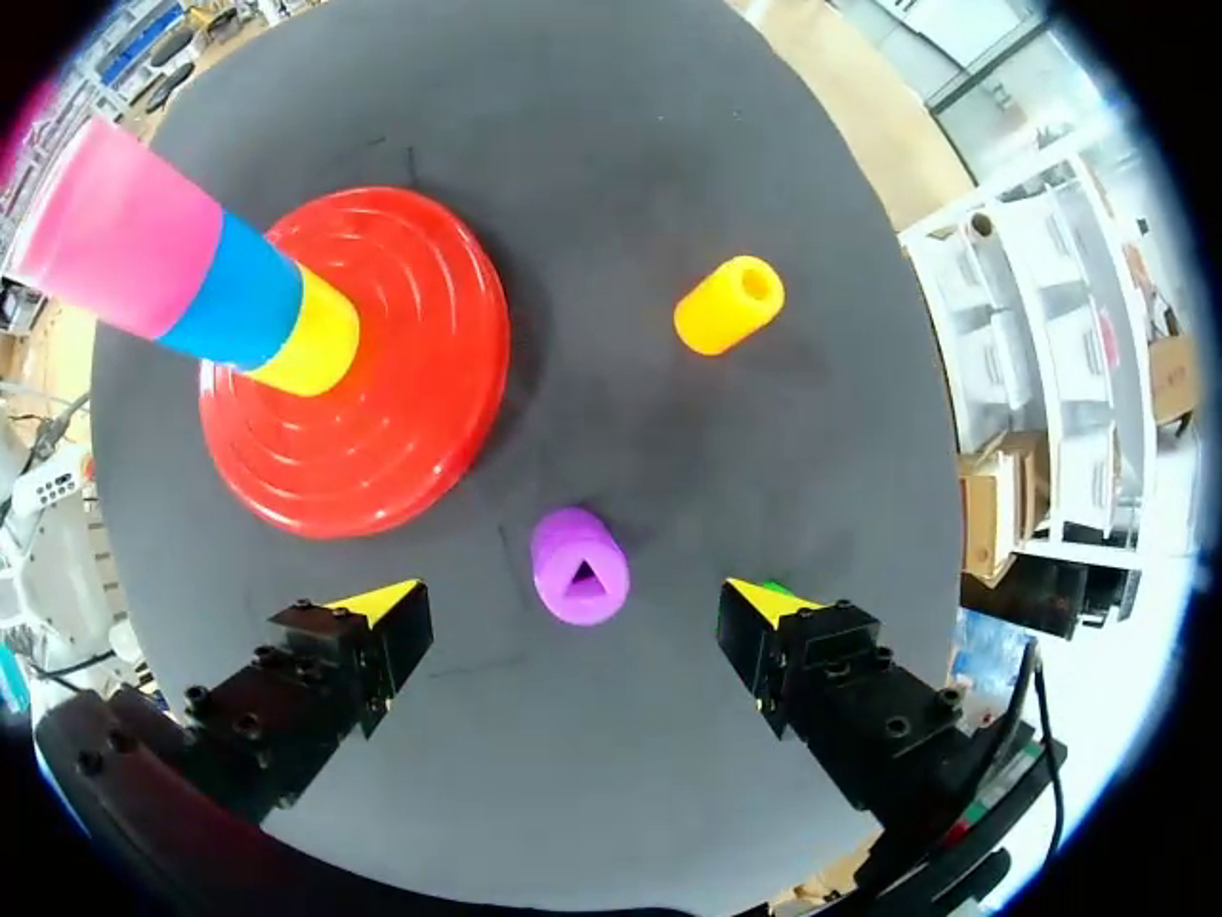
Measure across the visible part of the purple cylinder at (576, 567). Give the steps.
True size ≈ 3.0 cm
Endpoints: (537, 587), (617, 547)
Size in pixels = √((617 − 537)² + (587 − 547)²) = 89 px
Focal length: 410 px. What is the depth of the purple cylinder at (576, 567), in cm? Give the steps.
Distance from the camera = focal length × true size ÷ size in pixels = 410 × 3.0 ÷ 89 = 13.8 cm
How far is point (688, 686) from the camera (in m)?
0.184
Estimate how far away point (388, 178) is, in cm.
16.9
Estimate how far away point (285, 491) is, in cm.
14.2
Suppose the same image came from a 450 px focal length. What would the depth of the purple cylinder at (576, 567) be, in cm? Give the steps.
Distance from the camera = focal length × true size ÷ size in pixels = 450 × 3.0 ÷ 89 = 15.2 cm
